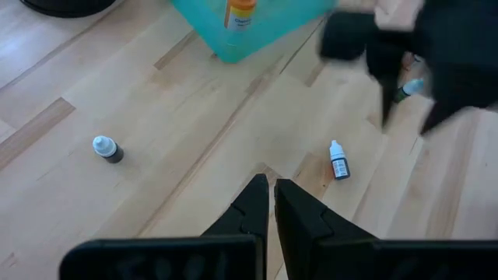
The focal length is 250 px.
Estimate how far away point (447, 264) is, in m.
0.037
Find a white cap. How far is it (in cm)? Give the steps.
Position in the image: (104, 144)
Edges: (99, 155), (108, 137)
Span in the image = √((108 − 99)² + (155 − 137)²) = 20 px
Actual span ≈ 1.8 cm
Distance from the camera = focal length × actual span / span in the image = 250 × 1.8 / 20 = 22.5 cm
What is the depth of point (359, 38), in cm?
18.0
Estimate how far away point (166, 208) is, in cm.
26.0
